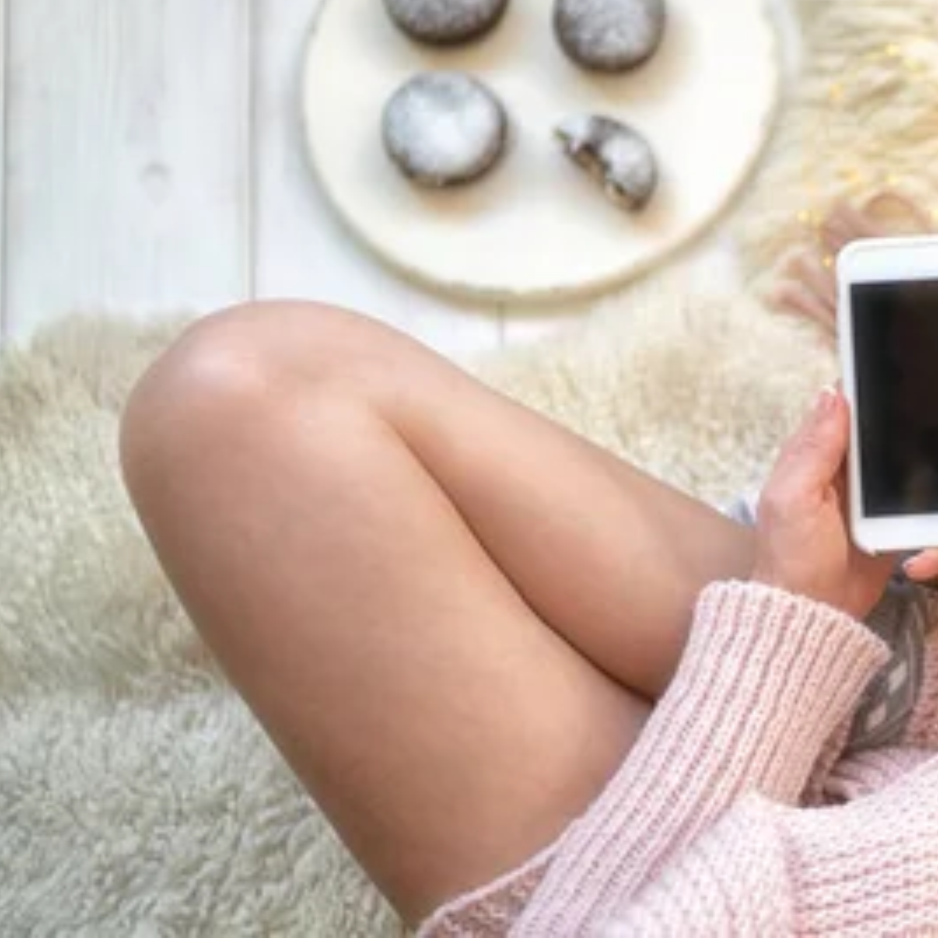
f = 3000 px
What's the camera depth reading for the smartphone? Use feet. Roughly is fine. 4 ft
